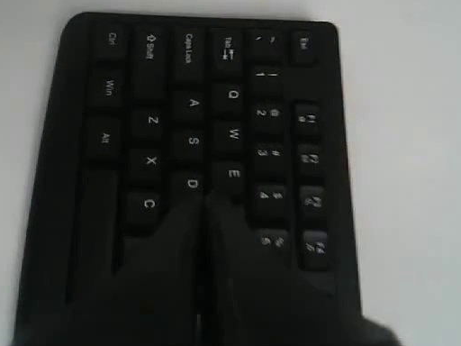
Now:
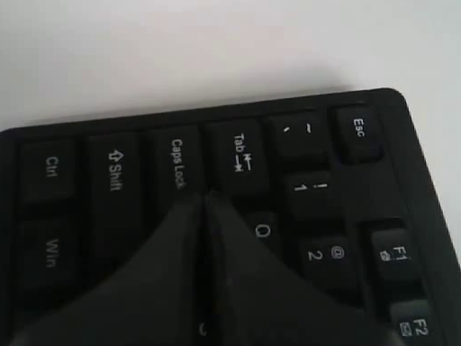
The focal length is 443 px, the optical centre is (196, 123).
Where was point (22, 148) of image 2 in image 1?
[93, 25]
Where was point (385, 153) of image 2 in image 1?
[317, 62]
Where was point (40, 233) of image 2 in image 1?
[102, 76]
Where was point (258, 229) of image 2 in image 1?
[231, 93]
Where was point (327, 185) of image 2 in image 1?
[276, 75]
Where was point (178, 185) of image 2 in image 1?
[187, 61]
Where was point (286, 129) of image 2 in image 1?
[258, 38]
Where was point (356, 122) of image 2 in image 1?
[302, 40]
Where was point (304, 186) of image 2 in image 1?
[263, 74]
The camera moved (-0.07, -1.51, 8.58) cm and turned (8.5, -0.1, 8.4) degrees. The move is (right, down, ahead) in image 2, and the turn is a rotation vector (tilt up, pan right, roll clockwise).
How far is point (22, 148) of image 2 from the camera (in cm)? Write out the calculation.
Same point in image 1: (93, 25)
Lens distortion: small
Without the rotation = (93, 25) rotated by (-8.5, 0.1, -8.4) degrees = (88, 108)
Disparity in x = 88 − 22 = 66 px
Pixels from centre = 88 − 196 = -108 px
Depth = (focal length × move right − pixels from centre × move ahead) ÷ disparity = (443 × (-0.07) − (-108) × 8.58) ÷ 66 = (-31.01 − (-926.64)) ÷ 66 = 895.63 ÷ 66 = 13.6 cm
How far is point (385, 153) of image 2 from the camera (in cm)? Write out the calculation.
Same point in image 1: (317, 62)
Lens distortion: small
Without the rotation = (317, 62) rotated by (-8.5, 0.1, -8.4) degrees = (311, 111)
Disparity in x = 311 − 385 = -74 px
Pixels from centre = 311 − 196 = 115 px
Depth = (focal length × move right − pixels from centre × move ahead) ÷ disparity = (443 × (-0.07) − 115 × 8.58) ÷ (-74) = (-31.01 − 986.7) ÷ (-74) = -1017.71 ÷ (-74) = 13.8 cm
